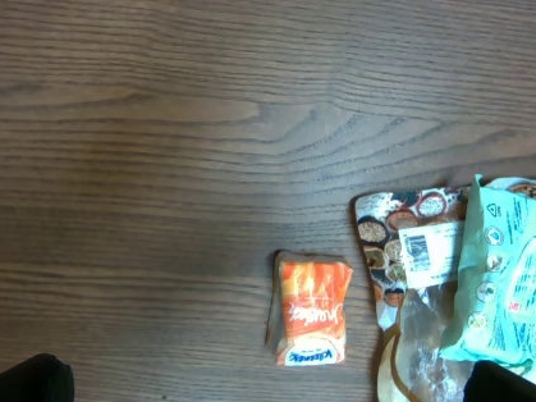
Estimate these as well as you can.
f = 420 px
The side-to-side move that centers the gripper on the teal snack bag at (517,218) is 16 centimeters right.
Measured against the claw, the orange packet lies right.
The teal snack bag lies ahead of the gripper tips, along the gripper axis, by 17 centimeters.
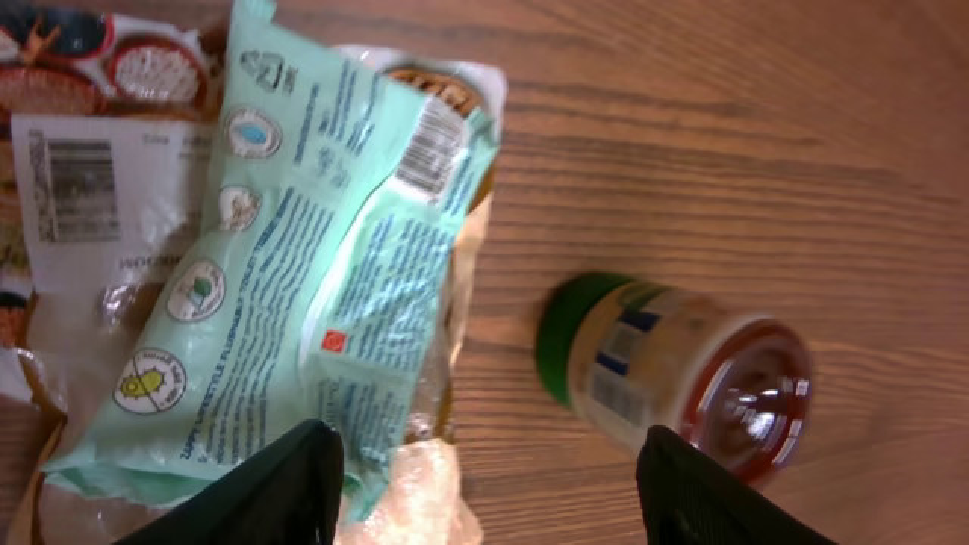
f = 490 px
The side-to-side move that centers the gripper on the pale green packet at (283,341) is 5 centimeters left.
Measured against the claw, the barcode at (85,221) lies left.
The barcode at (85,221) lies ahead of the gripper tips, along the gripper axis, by 4 centimeters.
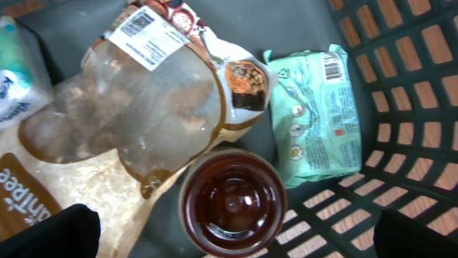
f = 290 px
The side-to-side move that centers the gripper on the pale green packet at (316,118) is 7 centimeters right.
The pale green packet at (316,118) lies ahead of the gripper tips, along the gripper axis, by 15 centimeters.
